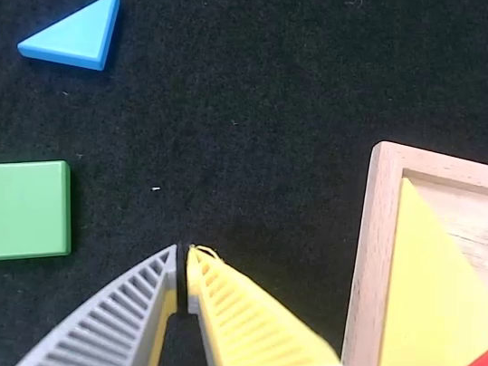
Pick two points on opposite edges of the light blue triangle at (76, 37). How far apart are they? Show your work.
Real size ≈ 2.5 cm
Edges: (66, 17), (94, 70)
Size in pixels = √((94 - 66)² + (70 - 17)²) = 60 px
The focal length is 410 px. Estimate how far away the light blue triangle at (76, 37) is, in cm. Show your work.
Distance = focal length · real size / size in pixels = 410 · 2.5 / 60 = 17.1 cm
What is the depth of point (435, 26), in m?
0.189
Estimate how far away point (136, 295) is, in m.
0.110
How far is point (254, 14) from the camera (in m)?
0.186
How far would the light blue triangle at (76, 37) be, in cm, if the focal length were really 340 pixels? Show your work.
Distance = focal length · real size / size in pixels = 340 · 2.5 / 60 = 14.2 cm
